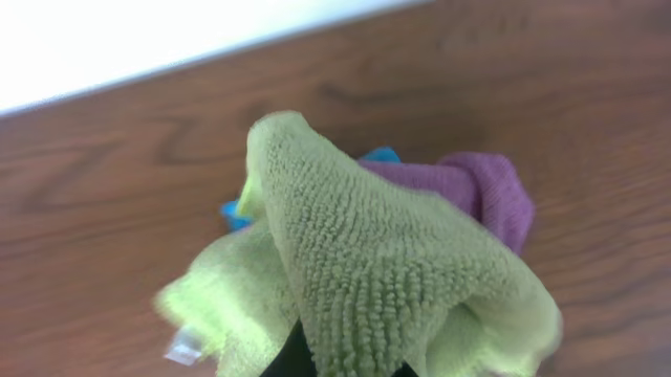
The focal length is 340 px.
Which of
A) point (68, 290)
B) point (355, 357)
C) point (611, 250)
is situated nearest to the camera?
point (355, 357)

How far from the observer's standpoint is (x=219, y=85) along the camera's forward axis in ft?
1.087

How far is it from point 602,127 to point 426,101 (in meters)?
0.148

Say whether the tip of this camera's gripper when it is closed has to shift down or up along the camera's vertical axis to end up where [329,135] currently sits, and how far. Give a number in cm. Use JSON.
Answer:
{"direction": "up", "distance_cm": 8.1}

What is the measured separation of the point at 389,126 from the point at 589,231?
181 millimetres

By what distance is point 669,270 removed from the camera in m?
0.256

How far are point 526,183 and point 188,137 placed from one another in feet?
0.996

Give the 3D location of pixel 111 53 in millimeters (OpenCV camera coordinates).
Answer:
(-211, -127, 321)

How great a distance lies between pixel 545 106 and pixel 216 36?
12.20 inches

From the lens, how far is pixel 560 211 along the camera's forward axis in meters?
0.273

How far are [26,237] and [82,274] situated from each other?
71 mm

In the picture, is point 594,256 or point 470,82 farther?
point 470,82

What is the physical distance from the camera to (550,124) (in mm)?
289

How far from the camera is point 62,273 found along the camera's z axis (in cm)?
30.2

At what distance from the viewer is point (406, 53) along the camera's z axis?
0.317 meters

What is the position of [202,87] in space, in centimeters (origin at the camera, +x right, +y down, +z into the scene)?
(-12.7, -9.8, 33.3)

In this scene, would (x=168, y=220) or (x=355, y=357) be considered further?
(x=168, y=220)

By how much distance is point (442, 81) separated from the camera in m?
0.306

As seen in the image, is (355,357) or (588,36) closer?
(355,357)

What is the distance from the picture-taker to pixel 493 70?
0.995 ft

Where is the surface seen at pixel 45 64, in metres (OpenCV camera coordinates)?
(-0.268, -0.115, 0.315)

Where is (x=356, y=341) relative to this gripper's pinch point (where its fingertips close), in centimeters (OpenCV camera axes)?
(0.5, -0.5, -2.9)

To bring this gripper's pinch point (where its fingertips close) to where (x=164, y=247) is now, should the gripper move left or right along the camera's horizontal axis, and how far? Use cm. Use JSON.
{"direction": "left", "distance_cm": 14.8}

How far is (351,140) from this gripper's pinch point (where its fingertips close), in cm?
22.1

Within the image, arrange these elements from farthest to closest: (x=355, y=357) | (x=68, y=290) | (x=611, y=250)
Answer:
1. (x=68, y=290)
2. (x=611, y=250)
3. (x=355, y=357)

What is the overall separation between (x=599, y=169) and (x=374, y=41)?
8.80 inches

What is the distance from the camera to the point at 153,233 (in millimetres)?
302
